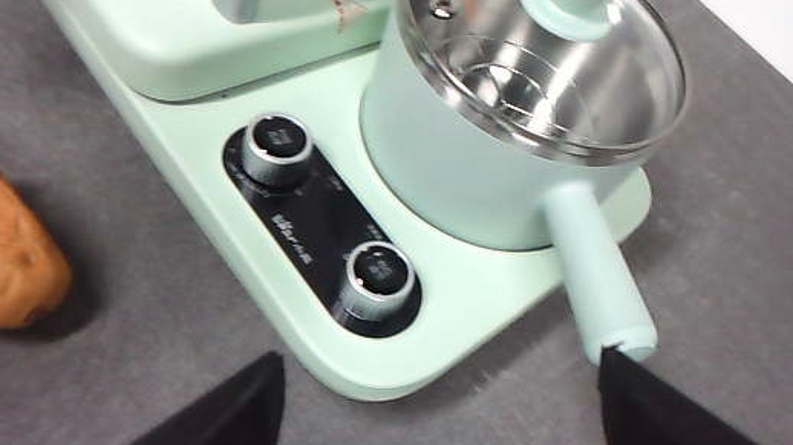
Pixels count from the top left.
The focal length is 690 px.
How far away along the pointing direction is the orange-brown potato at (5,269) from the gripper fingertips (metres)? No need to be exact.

About 0.16 m.

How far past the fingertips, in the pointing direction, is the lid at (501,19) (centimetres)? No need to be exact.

About 30 cm.

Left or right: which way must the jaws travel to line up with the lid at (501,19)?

Right.

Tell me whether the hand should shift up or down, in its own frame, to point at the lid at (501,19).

Up.

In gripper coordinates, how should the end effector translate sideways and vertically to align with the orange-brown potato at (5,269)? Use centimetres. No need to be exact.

Left 19 cm and down 6 cm.

